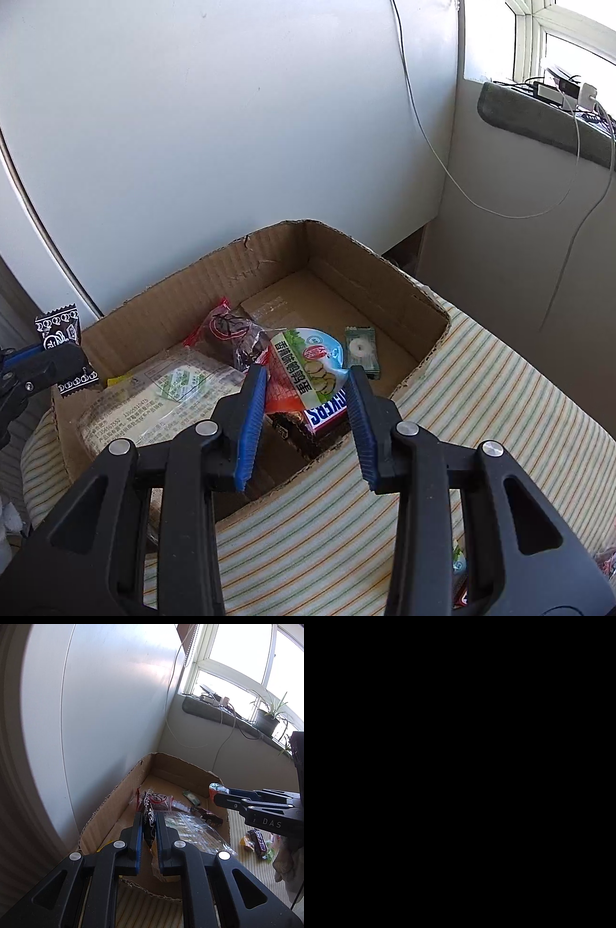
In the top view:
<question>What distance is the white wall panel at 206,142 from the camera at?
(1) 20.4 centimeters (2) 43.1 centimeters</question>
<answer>1</answer>
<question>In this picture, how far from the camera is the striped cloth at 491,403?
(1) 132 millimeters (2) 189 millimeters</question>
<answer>2</answer>
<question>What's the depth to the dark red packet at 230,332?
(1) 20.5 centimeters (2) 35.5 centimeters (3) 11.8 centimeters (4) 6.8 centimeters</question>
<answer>1</answer>
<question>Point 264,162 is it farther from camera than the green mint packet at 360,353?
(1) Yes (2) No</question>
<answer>1</answer>
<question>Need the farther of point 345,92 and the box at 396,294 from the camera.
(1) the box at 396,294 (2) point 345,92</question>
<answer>2</answer>
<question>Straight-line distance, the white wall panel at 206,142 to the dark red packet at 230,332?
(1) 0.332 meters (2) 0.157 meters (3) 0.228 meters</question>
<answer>2</answer>
